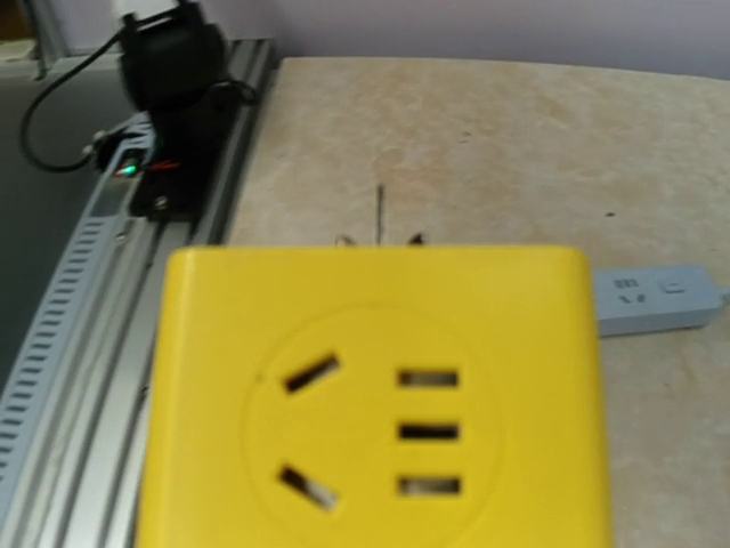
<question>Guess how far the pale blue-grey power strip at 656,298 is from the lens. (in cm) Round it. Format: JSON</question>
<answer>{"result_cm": 40}</answer>
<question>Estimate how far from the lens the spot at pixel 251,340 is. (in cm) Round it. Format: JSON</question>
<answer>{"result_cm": 7}</answer>
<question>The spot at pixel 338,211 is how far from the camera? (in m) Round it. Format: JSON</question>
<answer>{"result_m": 0.50}</answer>
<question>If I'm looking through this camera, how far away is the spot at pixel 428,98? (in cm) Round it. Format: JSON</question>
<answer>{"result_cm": 60}</answer>
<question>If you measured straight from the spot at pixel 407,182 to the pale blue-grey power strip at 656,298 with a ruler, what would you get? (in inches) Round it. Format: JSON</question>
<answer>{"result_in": 9}</answer>
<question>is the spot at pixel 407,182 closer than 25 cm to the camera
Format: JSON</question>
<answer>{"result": false}</answer>
